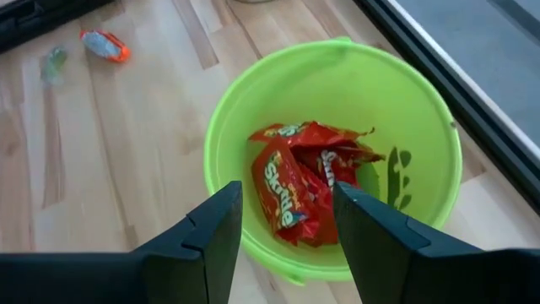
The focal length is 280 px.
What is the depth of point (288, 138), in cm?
20.3
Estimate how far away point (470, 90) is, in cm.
25.7
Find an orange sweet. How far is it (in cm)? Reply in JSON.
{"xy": [104, 45], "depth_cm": 35.7}
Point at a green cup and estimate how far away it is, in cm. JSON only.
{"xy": [245, 110], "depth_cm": 20.1}
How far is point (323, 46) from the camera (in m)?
0.185
